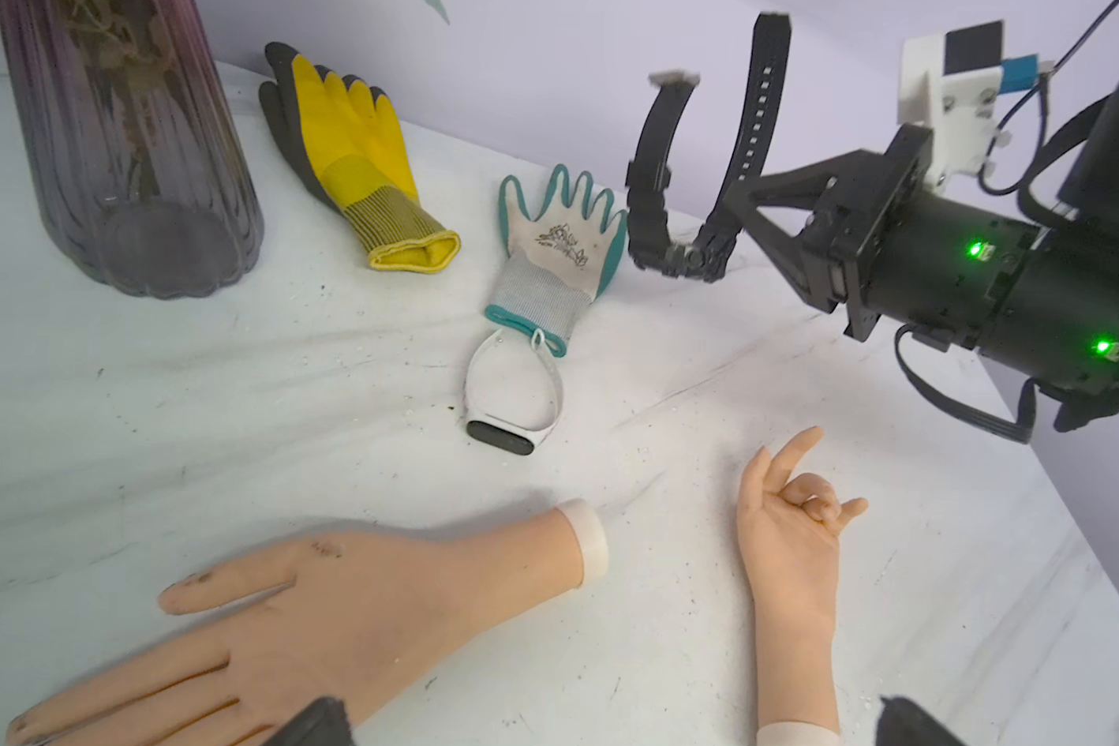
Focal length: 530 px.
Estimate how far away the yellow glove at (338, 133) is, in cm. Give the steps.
True size ≈ 19.8 cm
Edge pixels: (298, 53), (408, 270)
Size in the image = √((408 − 298)² + (270 − 53)²) = 243 px
Depth = focal length × true size / size in the image = 530 × 19.8 / 243 = 43.2 cm
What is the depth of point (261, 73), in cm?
48.1
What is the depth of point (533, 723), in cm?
28.5
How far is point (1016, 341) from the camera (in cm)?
23.0
